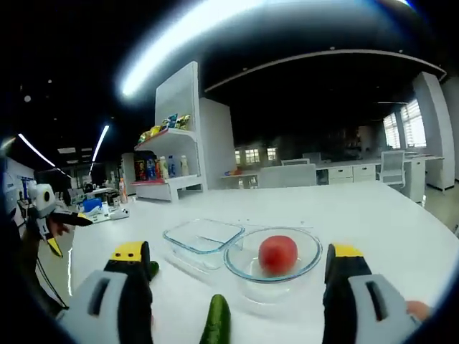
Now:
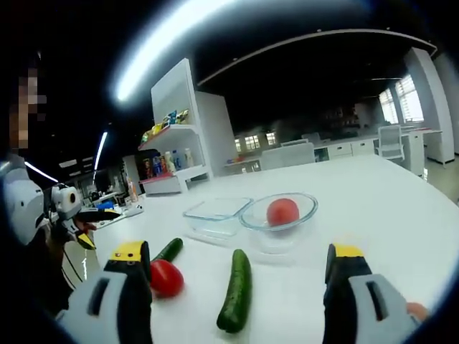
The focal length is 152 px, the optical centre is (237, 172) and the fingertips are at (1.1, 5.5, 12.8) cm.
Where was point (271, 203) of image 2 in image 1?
[265, 240]
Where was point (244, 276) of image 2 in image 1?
[221, 333]
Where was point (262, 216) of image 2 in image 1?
[252, 251]
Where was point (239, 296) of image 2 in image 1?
out of view
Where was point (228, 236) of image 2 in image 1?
[210, 270]
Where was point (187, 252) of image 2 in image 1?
[163, 280]
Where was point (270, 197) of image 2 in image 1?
[264, 230]
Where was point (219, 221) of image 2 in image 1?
[201, 254]
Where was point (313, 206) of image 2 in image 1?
[316, 254]
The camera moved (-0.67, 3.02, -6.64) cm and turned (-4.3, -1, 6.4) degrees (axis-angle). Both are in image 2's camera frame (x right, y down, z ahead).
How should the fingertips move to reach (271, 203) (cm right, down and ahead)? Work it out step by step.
Same point in image 1: (265, 240)
Lens distortion: too large to triangulate
Estimated depth ~ 33.4 cm
Right of the camera ~ 7.7 cm
Down from the camera ~ 7.3 cm
From the fingertips = (right, down, depth) - fingertips = (7.7, 7.3, 33.4) - (1.1, 5.5, 12.8) = (6.6, 1.8, 20.6) cm
Between the fingers? no
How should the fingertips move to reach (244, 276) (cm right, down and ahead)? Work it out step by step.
Same point in image 1: (221, 333)
Lens distortion: too large to triangulate
Estimated depth ~ 17.8 cm
Right of the camera ~ 1.0 cm
Down from the camera ~ 14.8 cm
From the fingertips = (right, down, depth) - fingertips = (1.0, 14.8, 17.8) - (1.1, 5.5, 12.8) = (-0.1, 9.3, 5.0) cm
Between the fingers? no
